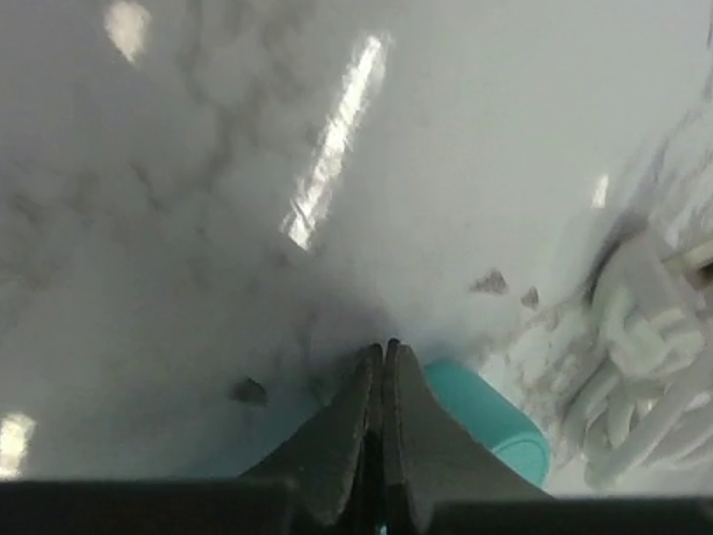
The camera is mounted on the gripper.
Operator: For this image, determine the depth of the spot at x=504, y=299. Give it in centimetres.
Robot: 16.9
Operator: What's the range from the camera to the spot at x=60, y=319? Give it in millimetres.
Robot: 103
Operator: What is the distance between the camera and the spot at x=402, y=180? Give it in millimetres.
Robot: 127
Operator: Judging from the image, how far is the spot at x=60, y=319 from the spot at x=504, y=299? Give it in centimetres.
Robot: 10.4
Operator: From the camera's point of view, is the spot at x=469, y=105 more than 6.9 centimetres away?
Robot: yes
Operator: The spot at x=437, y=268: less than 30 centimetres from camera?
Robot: yes
